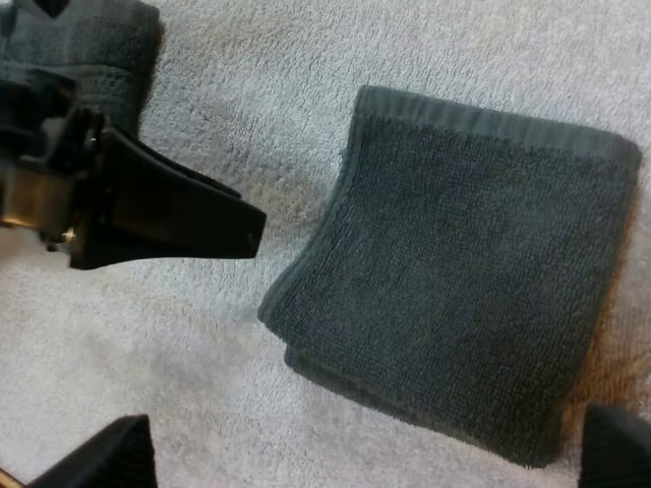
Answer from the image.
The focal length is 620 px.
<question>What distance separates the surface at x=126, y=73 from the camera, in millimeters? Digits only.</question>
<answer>418</answer>
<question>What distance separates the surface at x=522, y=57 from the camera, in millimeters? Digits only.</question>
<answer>312</answer>
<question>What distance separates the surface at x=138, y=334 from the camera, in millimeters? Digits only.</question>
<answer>417</answer>
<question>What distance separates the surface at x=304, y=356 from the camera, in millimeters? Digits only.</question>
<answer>335</answer>
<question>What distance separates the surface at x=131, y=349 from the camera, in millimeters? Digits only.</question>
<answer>420</answer>
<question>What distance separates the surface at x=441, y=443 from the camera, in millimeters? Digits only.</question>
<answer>314</answer>
